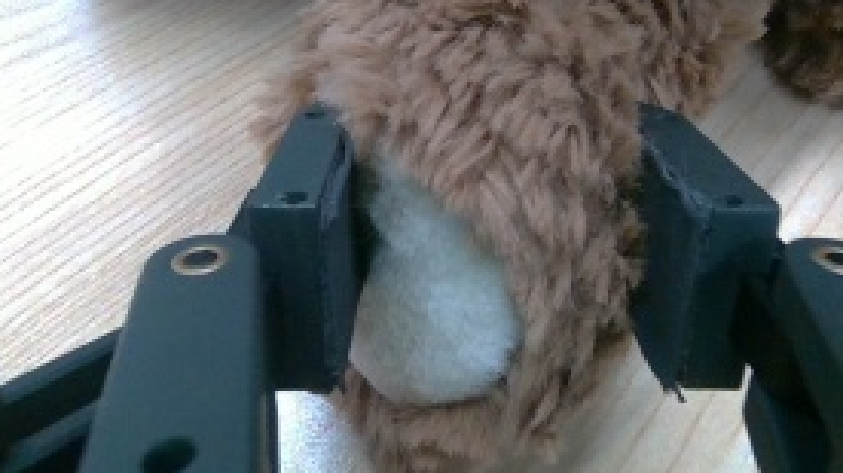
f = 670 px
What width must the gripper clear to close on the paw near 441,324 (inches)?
0.8
